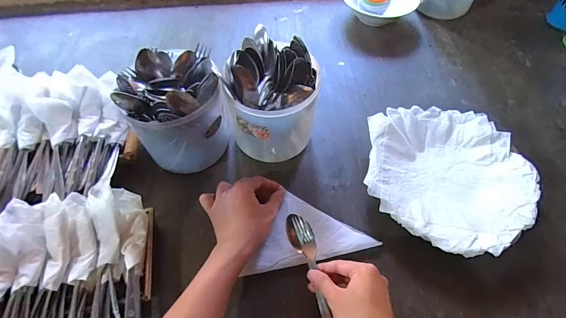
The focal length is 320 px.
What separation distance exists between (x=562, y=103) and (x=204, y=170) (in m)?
0.695

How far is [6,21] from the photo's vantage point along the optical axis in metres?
0.747

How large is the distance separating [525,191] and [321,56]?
1.433 feet

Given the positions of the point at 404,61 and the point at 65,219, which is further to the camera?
the point at 404,61

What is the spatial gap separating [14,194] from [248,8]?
0.592 metres

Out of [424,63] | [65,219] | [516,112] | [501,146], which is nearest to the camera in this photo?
[65,219]

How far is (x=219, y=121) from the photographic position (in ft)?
1.582

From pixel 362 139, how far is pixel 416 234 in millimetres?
194

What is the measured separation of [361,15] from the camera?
75.9cm

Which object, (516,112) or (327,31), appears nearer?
(516,112)

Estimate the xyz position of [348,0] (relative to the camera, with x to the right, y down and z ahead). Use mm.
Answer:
(153, -367, 751)

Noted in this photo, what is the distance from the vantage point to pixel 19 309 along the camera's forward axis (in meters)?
0.398

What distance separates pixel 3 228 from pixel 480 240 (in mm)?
636

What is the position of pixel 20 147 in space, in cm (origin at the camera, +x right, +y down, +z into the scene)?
(-39.8, -1.7, 49.1)

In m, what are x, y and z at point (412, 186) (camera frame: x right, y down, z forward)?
(0.198, 0.042, 0.496)

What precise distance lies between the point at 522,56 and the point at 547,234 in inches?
16.54

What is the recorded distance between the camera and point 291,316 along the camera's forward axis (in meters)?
0.417

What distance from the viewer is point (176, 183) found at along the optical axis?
0.521m

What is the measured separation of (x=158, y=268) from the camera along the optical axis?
1.484 ft

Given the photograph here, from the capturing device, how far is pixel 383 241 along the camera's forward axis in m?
0.472

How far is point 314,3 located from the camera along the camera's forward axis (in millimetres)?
783

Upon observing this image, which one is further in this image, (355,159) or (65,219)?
(355,159)

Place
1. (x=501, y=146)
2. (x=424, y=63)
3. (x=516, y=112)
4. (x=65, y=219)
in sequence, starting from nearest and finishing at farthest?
(x=65, y=219)
(x=501, y=146)
(x=516, y=112)
(x=424, y=63)
